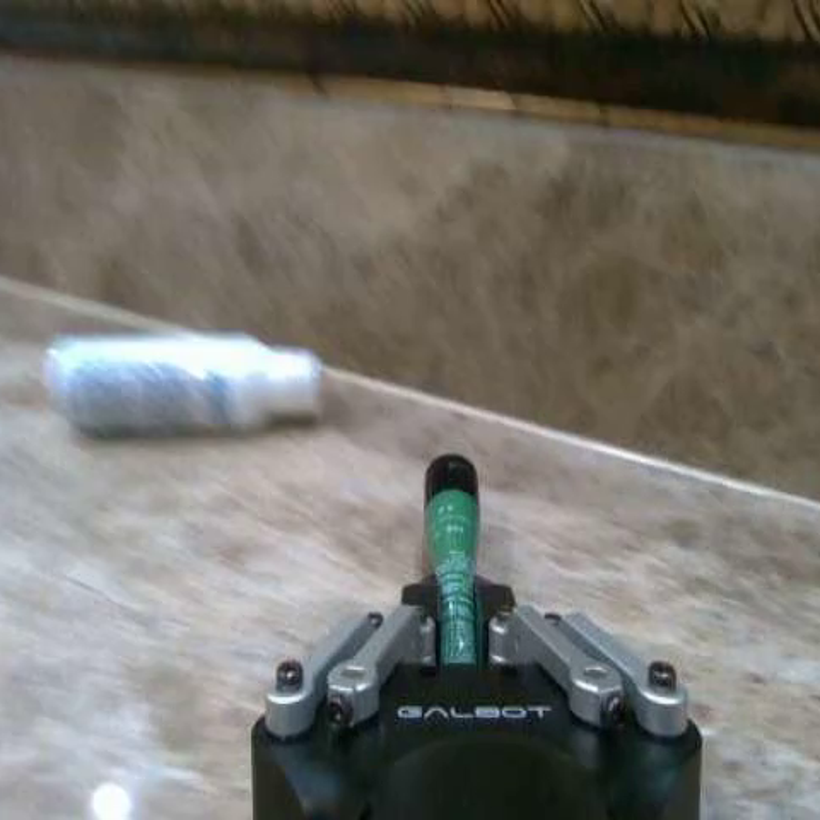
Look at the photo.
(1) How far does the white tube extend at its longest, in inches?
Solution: about 5.7 inches
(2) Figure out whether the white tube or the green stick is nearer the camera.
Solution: the green stick
